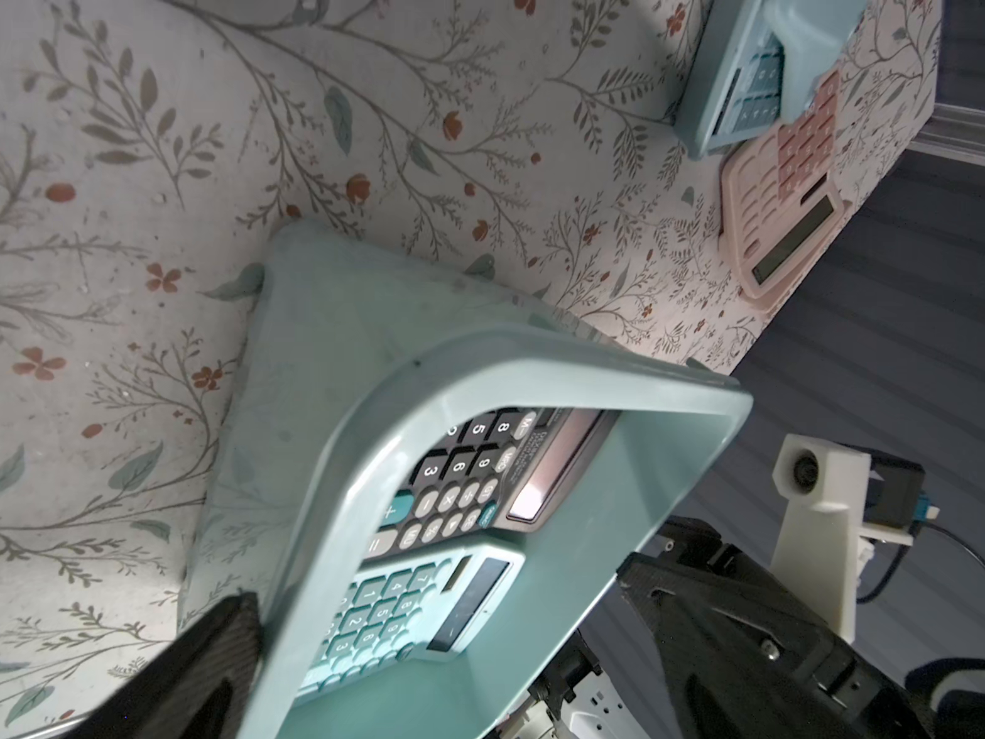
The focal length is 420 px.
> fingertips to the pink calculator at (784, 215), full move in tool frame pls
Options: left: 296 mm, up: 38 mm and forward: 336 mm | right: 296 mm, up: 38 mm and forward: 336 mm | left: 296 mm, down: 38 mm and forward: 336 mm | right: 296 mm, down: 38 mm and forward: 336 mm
right: 296 mm, up: 38 mm and forward: 336 mm
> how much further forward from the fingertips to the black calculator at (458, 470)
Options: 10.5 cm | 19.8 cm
10.5 cm
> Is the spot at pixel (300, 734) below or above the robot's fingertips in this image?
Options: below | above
below
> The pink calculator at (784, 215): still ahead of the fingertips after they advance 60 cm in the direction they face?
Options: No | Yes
No
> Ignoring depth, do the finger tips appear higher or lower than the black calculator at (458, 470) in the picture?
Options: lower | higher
lower
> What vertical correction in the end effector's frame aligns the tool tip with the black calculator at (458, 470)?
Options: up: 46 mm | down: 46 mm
down: 46 mm
